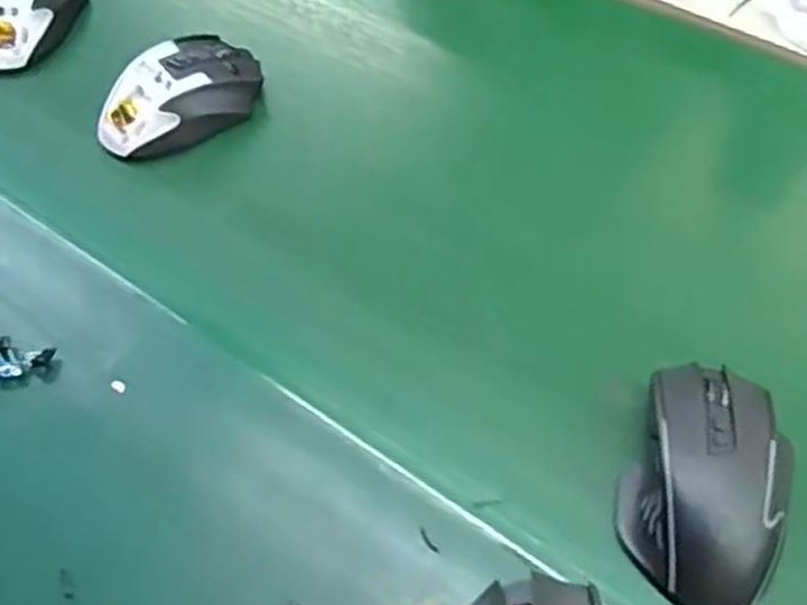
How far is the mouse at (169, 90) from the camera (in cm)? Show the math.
Endpoints: (96, 138), (256, 59)
Actual size ≈ 12.2 cm
Apparent size = sqrt((256 - 96)^2 + (138 - 59)^2) = 178 px
Focal length ≈ 900 px
Distance from the camera = focal length * actual size / apparent size = 900 * 12.2 / 178 = 61.7 cm
